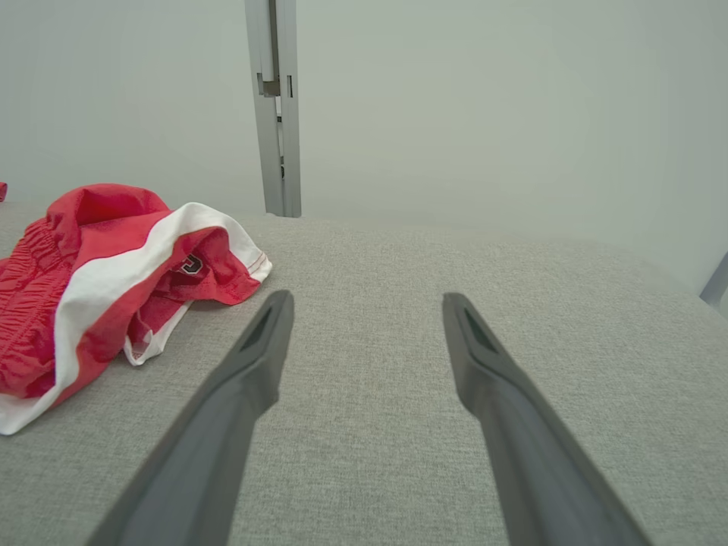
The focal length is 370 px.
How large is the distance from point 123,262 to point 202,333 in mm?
72

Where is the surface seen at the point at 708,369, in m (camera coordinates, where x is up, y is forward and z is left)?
(-0.073, 0.281, -0.261)

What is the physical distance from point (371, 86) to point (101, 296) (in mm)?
575

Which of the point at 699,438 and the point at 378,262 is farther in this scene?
the point at 378,262

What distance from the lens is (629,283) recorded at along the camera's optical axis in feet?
1.257

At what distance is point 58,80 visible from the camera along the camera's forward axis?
2.131 ft

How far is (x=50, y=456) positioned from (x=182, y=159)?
0.651m

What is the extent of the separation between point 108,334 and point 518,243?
0.409 metres

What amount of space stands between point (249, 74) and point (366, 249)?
45.1 cm

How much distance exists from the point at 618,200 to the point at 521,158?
220 mm

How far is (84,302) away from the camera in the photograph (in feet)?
0.681

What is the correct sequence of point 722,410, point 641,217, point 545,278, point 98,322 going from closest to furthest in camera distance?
point 98,322 < point 722,410 < point 545,278 < point 641,217

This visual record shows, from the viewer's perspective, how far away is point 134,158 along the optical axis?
0.723 meters

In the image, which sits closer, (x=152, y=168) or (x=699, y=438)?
(x=699, y=438)

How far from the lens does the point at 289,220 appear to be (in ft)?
1.533

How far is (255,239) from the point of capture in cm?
39.8

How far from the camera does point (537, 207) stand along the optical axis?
75.1 centimetres

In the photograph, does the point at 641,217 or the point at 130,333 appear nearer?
the point at 130,333

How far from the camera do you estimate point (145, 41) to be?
24.25 inches

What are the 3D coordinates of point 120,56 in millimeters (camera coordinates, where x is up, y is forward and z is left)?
(380, 629, 425)

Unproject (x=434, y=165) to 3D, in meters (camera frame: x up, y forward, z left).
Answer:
(0.204, 0.715, -0.134)

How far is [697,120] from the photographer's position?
65.6 centimetres

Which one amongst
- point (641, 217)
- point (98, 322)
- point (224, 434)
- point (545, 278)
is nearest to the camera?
point (224, 434)
